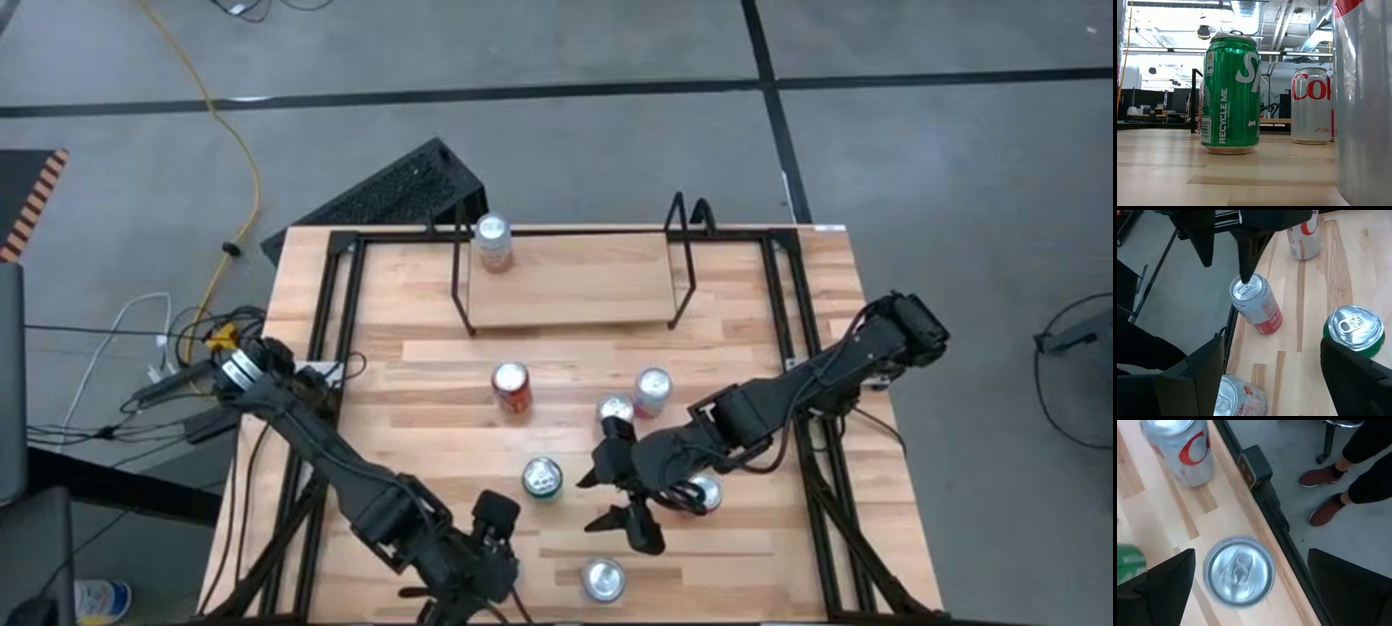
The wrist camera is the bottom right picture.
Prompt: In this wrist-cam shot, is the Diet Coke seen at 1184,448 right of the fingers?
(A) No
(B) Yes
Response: A

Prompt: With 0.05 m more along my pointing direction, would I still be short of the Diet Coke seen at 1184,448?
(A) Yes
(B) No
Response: A

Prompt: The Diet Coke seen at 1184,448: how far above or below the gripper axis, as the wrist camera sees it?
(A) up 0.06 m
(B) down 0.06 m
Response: A

